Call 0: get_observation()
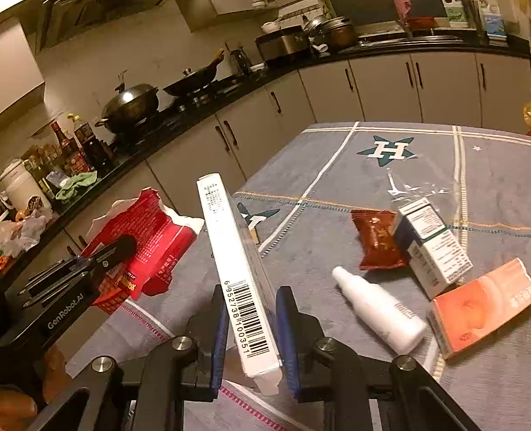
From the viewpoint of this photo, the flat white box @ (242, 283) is 11 cm away.
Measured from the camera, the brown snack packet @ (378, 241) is 22 cm away.
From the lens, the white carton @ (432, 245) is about 17 cm away.
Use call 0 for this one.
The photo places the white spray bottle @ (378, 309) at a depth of 18 cm.
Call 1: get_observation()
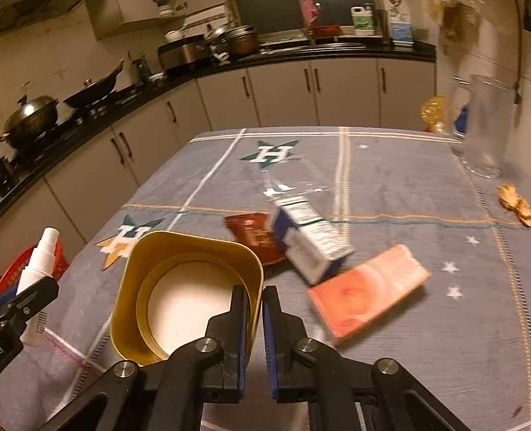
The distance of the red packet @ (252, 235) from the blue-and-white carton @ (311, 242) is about 7 cm.
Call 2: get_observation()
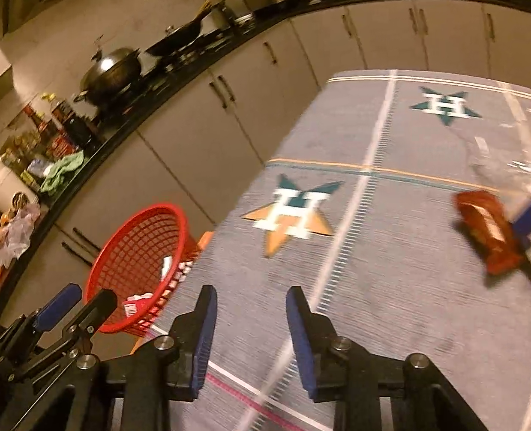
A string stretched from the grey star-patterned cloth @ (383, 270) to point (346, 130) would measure 20 cm.
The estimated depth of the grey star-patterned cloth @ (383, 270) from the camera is 19 cm.
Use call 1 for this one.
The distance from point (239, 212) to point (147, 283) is 21 cm.
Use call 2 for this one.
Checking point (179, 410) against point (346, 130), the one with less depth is point (179, 410).
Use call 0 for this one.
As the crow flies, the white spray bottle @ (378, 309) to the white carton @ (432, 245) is 7 cm.
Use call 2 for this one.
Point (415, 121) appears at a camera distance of 28 cm.
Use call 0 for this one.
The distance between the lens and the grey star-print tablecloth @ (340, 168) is 39 cm.
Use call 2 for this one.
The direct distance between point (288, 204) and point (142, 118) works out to 70 cm.
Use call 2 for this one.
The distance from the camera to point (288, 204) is 28 cm.
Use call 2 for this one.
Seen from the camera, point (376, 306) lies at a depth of 17 cm.
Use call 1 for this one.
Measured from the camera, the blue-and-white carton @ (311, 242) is 21 cm away.
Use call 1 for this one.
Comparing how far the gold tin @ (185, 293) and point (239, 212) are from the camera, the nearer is the gold tin @ (185, 293).
